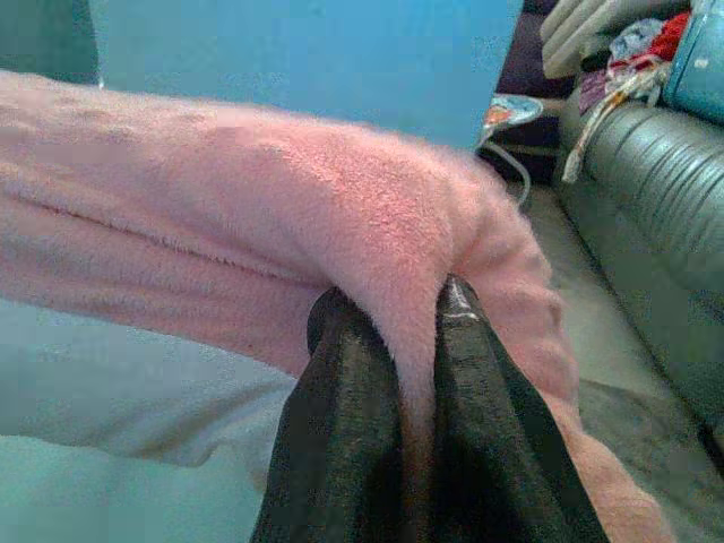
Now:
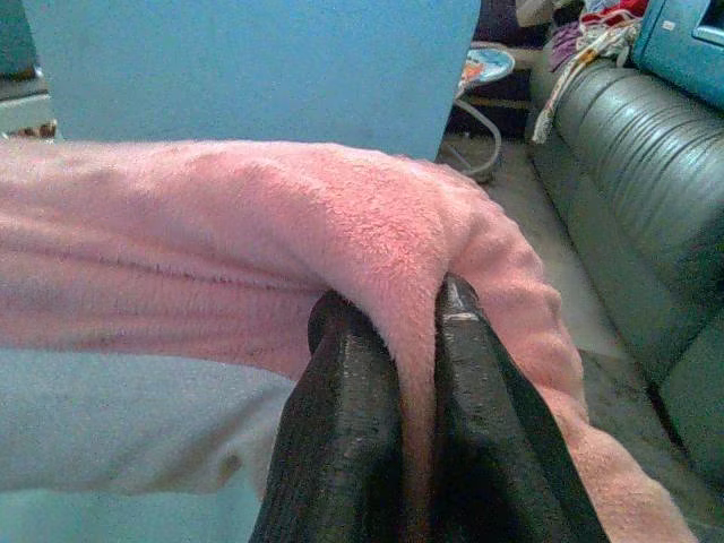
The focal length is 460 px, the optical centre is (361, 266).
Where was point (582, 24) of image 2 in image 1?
[610, 70]
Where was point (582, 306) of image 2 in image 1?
[620, 345]
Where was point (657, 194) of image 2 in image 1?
[699, 221]
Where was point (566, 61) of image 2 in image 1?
[595, 104]
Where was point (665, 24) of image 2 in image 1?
[697, 62]
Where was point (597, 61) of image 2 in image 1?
[628, 102]
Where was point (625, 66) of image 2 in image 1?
[656, 105]
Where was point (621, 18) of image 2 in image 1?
[650, 63]
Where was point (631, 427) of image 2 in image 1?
[684, 475]
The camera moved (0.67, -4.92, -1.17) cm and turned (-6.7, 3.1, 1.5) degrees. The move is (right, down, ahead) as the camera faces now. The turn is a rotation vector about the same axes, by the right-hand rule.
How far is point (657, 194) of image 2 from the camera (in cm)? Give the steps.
In image 1: (699, 221)
Lens distortion: small
Corrected for the turn = (699, 221) rotated by (6.7, -3.1, -1.5) degrees = (666, 160)
Shift in y = 160 − 194 = -34 px
Pixels from centre = 160 − 266 = -106 px
Depth = (focal length × move down − pixels from centre × move ahead) ÷ shift = (460 × (-4.92) − (-106) × (-1.17)) ÷ (-34) = (-2263.2 − 124.02) ÷ (-34) = -2387.22 ÷ (-34) = 70.2 cm
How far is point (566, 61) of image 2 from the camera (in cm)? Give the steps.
In image 1: (595, 104)
Lens distortion: small
Corrected for the turn = (595, 104) rotated by (6.7, -3.1, -1.5) degrees = (570, 40)
Shift in y = 40 − 61 = -21 px
Pixels from centre = 40 − 266 = -226 px
Depth = (focal length × move down − pixels from centre × move ahead) ÷ shift = (460 × (-4.92) − (-226) × (-1.17)) ÷ (-21) = (-2263.2 − 264.42) ÷ (-21) = -2527.62 ÷ (-21) = 120.4 cm
